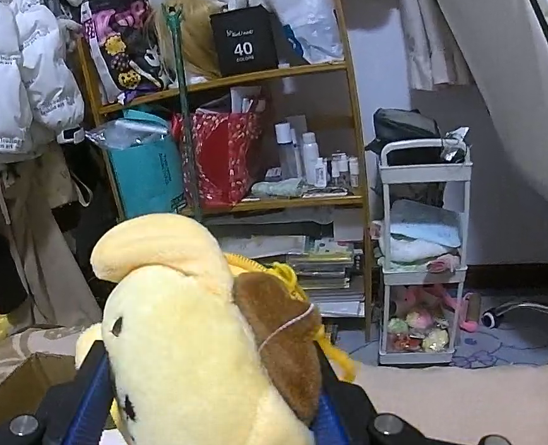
The spot at pixel (147, 96) is further than the spot at pixel (236, 271) by how much?
[A] 81 cm
[B] 38 cm
[C] 170 cm

[A]

The spot at pixel (194, 45) is further than the spot at pixel (298, 429) by how much?
[A] 24 cm
[B] 82 cm
[C] 153 cm
[D] 44 cm

[B]

The spot at pixel (184, 188) is further than the spot at pixel (448, 235) by how much?
[A] 18 cm
[B] 36 cm
[C] 9 cm
[D] 72 cm

[A]

What is the depth value of the spot at pixel (192, 52)?
[A] 92 cm
[B] 326 cm
[C] 614 cm
[D] 173 cm

[A]

Could you work out the distance between the spot at pixel (298, 429) and the spot at pixel (147, 96)?
[A] 192 cm
[B] 98 cm

[B]

Estimate how far the spot at pixel (184, 188) lies from the spot at pixel (194, 45) in the physical scene.
[A] 18 cm
[B] 38 cm

[B]

